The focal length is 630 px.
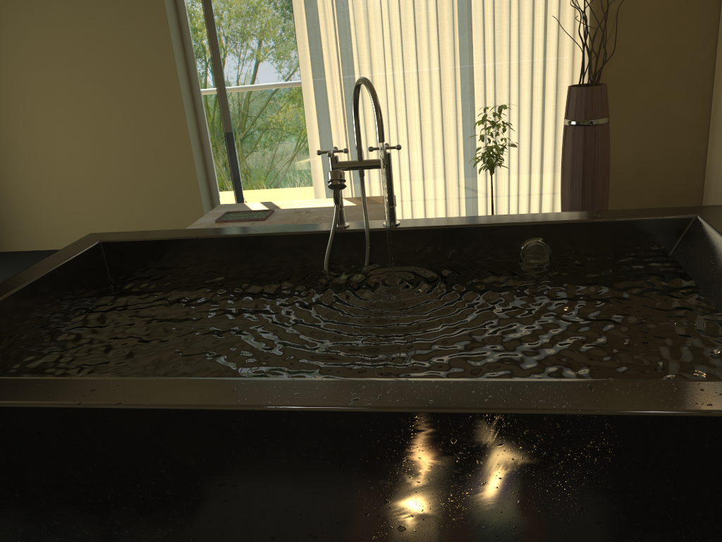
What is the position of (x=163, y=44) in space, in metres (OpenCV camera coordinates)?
(-1.29, -1.41, 4.08)

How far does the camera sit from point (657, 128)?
376 cm

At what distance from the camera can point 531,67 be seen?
147 inches

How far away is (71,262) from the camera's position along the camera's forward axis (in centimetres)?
197

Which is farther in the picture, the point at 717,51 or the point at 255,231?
the point at 717,51

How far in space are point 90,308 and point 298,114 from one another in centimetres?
269

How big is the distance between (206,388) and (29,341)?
816mm

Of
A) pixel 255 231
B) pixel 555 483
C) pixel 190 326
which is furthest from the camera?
pixel 255 231

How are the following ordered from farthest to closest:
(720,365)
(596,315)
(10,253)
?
(10,253), (596,315), (720,365)

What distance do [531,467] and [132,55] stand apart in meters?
3.99

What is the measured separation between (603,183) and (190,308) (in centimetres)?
228

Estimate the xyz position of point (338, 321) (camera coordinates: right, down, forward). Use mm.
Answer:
(-57, 155, 1614)

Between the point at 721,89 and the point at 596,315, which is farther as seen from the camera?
the point at 721,89

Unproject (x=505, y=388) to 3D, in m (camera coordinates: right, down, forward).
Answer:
(0.24, 0.21, 1.03)

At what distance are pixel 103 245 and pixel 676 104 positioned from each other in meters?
3.28

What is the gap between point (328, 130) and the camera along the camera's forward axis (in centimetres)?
407

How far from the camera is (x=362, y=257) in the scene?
1.98 metres

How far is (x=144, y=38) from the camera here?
4.09 m

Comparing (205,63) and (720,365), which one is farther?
(205,63)

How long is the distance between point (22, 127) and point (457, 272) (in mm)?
3881

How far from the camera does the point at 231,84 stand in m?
4.27

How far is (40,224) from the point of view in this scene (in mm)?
4718

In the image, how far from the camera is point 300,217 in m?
3.47
